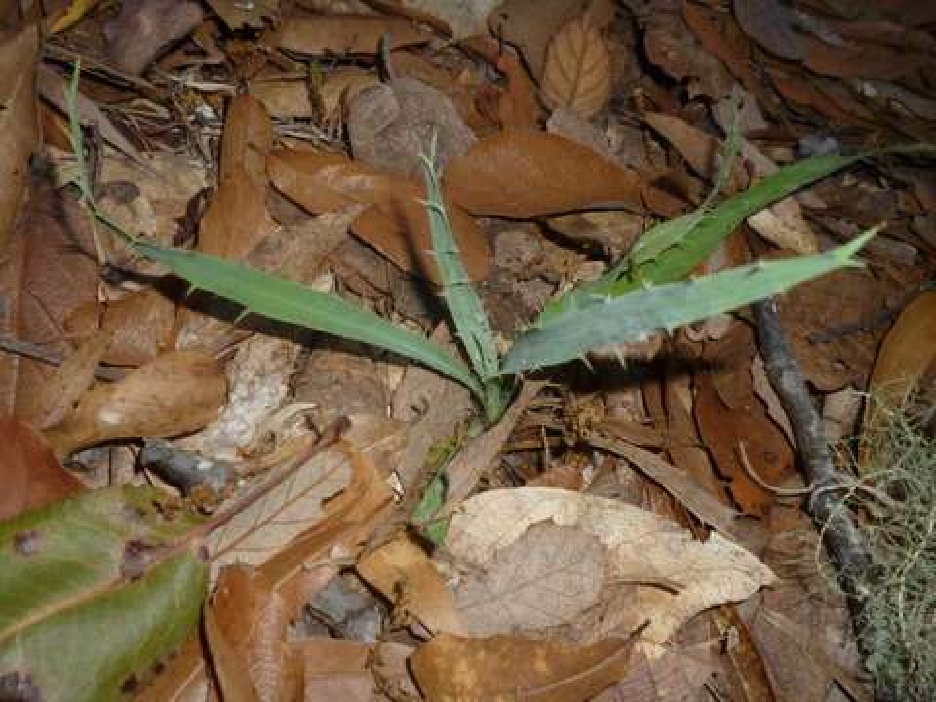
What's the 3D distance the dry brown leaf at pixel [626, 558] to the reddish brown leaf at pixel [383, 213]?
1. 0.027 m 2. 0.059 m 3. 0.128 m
3
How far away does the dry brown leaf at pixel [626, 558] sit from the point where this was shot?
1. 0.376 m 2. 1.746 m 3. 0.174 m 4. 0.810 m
1
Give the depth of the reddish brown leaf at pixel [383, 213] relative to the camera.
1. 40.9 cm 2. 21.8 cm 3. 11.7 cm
1
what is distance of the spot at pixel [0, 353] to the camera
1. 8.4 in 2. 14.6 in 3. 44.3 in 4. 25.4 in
2
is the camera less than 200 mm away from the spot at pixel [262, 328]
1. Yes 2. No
2
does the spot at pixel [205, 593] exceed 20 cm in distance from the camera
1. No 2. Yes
2
